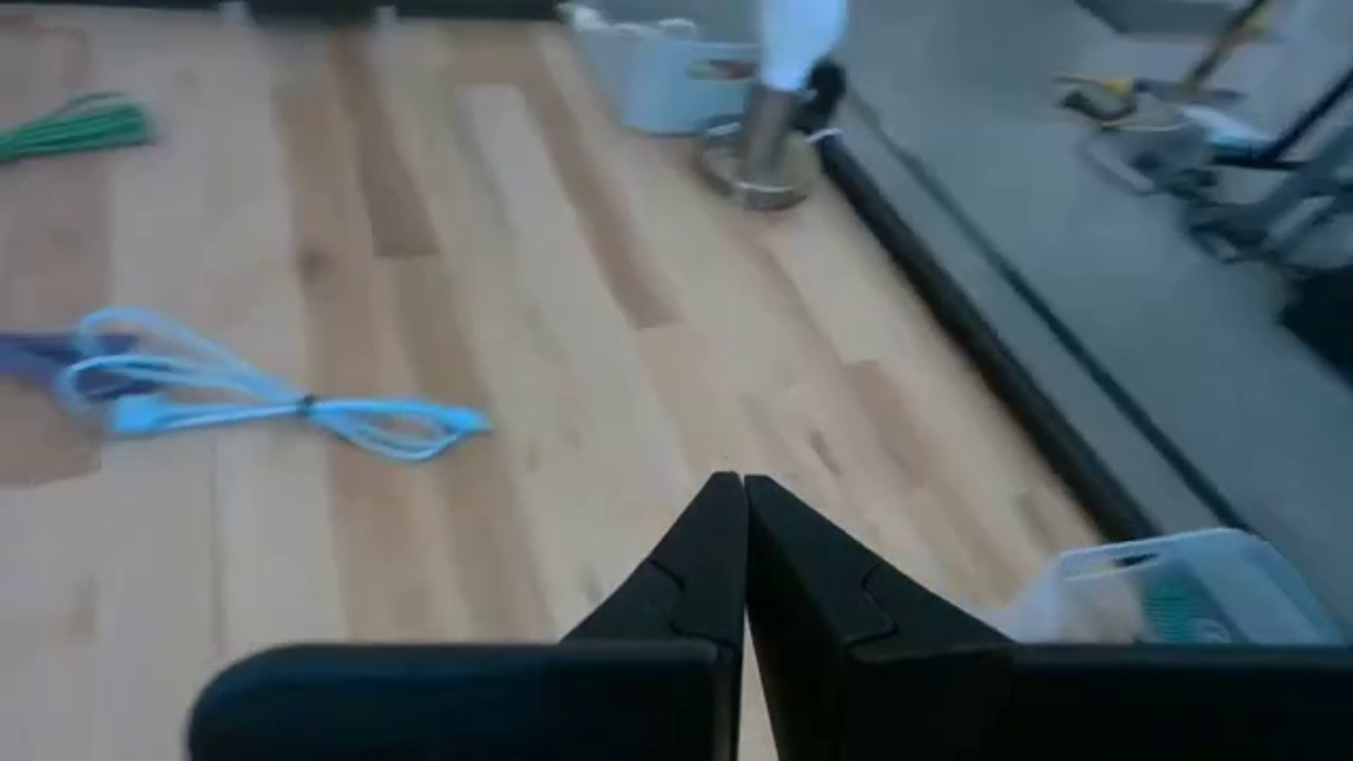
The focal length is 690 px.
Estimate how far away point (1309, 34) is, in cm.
281.1
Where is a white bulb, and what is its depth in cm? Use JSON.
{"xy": [791, 43], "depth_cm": 46.0}
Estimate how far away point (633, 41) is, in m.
0.494
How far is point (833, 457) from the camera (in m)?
0.400
